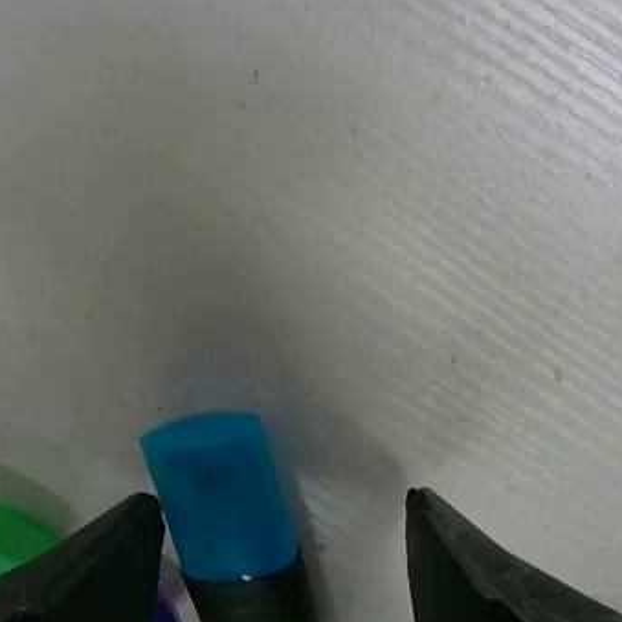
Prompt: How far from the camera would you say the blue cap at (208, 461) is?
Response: approx. 13.8 cm

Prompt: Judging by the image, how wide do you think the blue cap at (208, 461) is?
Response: approx. 2.3 cm

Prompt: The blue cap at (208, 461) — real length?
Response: approx. 3.4 cm

